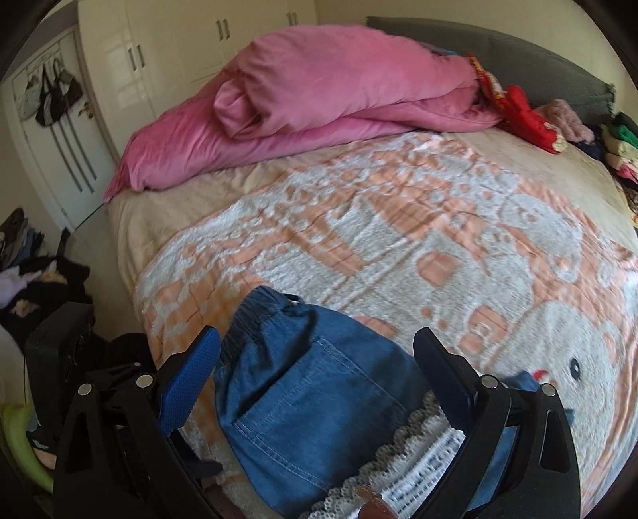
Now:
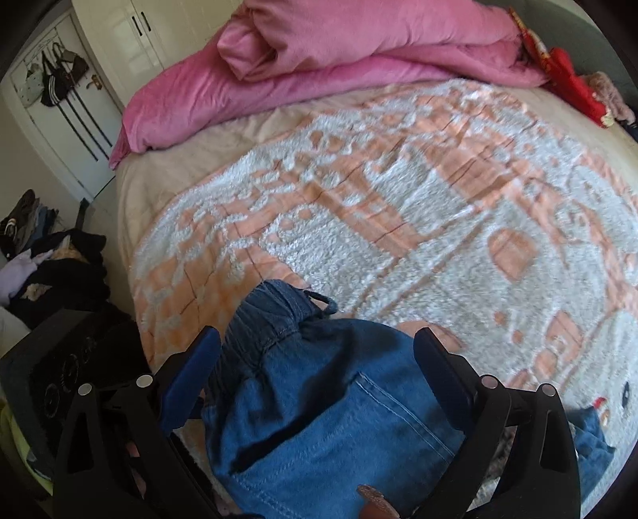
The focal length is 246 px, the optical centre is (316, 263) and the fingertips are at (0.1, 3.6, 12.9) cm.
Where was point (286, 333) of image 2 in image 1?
[275, 311]
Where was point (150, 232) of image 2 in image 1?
[156, 260]
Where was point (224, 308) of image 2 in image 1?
[225, 313]
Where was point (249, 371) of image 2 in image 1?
[250, 339]
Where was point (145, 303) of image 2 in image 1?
[155, 314]
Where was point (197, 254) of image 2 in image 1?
[200, 277]
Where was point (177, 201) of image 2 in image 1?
[180, 236]
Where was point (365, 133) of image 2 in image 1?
[328, 188]
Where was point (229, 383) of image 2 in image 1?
[234, 352]
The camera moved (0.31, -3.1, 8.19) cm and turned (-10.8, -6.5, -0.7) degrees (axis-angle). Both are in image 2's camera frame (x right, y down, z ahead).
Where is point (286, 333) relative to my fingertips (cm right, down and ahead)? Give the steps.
In image 1: (275, 311)
Lens distortion: small
Without the rotation = (275, 311) rotated by (10.8, 6.5, 0.7) degrees = (304, 263)
Disparity in y = 263 − 333 = -70 px
Pixels from centre = 263 − 263 = 0 px
Depth = (focal length × move down − pixels from centre × move ahead) / disparity = (246 × (-3.1) − 0 × 8.19) / (-70) = (-762.6 − 0) / (-70) = -762.6 / (-70) = 10.9 cm
Right of the camera = (x − centre x) × depth / focal length = (286 − 316) × 10.9 / 246 = -1.3 cm
Down from the camera = (y − centre y) × depth / focal length = (333 − 263) × 10.9 / 246 = 3.1 cm
From the fingertips = (right, down, depth) − fingertips = (-1.3, 3.1, 10.9) − (0.1, 3.6, 12.9) = (-1.4, -0.5, -2.0) cm
Is that point where the fingertips would close? yes
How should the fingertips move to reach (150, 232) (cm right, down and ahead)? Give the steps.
In image 1: (156, 260)
Lens distortion: large, but it has little effect on this depth
Without the rotation = (156, 260) rotated by (10.8, 6.5, 0.7) degrees = (191, 213)
Disparity in x = 191 − 150 = 41 px
Pixels from centre = 191 − 316 = -125 px
Depth = (focal length × move right − pixels from centre × move ahead) / disparity = (246 × 0.31 − (-125) × 8.19) / 41 = (76.26 − (-1023.75)) / 41 = 1100.01 / 41 = 26.8 cm
Right of the camera ≈ -22.0 cm
Down from the camera ≈ -4.0 cm
From the fingertips = (right, down, depth) − fingertips = (-22.0, -4.0, 26.8) − (0.1, 3.6, 12.9) = (-22.1, -7.6, 13.9) cm
Is that point where the fingertips would close? no
